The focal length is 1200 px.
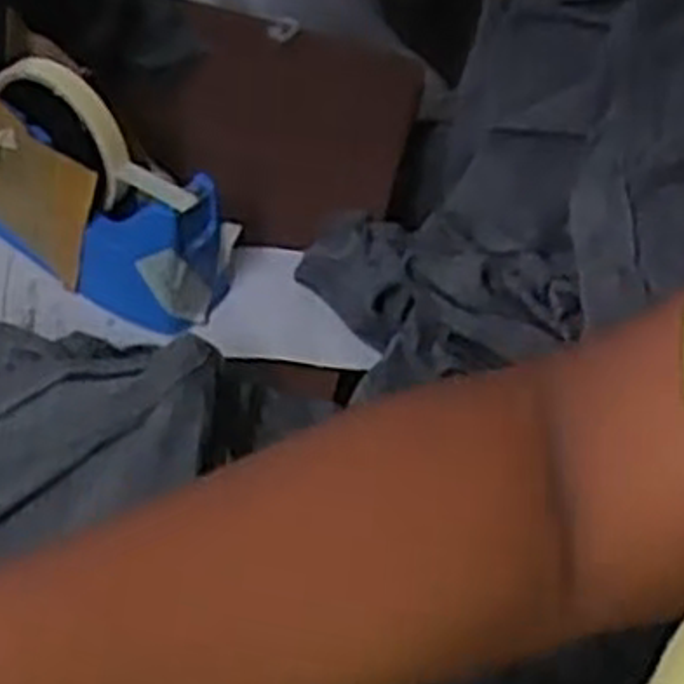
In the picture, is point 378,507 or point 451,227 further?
point 451,227

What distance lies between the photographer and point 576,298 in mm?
541

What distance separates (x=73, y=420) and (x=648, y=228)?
281 mm

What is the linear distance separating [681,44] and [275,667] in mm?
508

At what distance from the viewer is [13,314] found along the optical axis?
601 millimetres

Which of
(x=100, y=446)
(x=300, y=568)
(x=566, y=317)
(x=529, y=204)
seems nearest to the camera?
(x=300, y=568)

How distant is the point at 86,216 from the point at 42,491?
0.184 metres

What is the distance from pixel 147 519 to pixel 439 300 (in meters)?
0.265

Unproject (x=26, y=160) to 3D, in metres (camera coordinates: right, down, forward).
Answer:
(-0.159, -0.091, 0.591)

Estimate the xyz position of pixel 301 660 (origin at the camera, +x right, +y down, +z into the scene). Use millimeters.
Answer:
(-11, 82, 313)

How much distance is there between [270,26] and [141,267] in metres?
0.262

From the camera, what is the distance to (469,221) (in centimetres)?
57.2

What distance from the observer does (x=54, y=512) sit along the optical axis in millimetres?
440

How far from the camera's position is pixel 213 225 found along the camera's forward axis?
594mm

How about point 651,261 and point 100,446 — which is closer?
point 100,446

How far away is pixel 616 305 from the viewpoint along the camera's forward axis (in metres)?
0.544

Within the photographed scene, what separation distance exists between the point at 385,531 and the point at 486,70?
526mm

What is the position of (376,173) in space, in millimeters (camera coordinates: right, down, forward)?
(22, -110, 780)

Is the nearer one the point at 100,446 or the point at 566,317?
the point at 100,446

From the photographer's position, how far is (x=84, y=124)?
57.7cm

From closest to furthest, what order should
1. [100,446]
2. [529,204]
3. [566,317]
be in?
[100,446] < [566,317] < [529,204]

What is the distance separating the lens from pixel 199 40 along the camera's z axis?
0.748 metres

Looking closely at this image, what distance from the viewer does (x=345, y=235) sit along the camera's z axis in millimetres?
649
